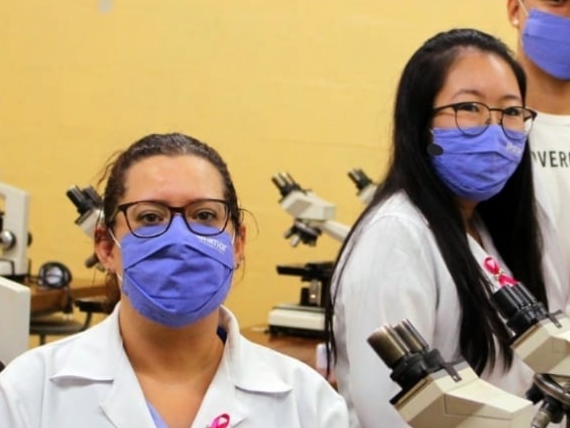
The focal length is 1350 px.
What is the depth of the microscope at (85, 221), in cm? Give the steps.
Edges: (75, 185), (96, 267)
Actual size ~ 24.4 cm
Apparent size = sqrt((96 - 75)**2 + (267 - 185)**2) = 85 px
Depth = focal length * actual size / apparent size = 1350 * 24.4 / 85 = 387.5 cm
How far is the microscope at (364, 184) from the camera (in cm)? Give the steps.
Edges: (352, 168), (369, 203)
Actual size ~ 14.1 cm
Apparent size = sqrt((369 - 352)**2 + (203 - 168)**2) = 39 px
Depth = focal length * actual size / apparent size = 1350 * 14.1 / 39 = 488.1 cm
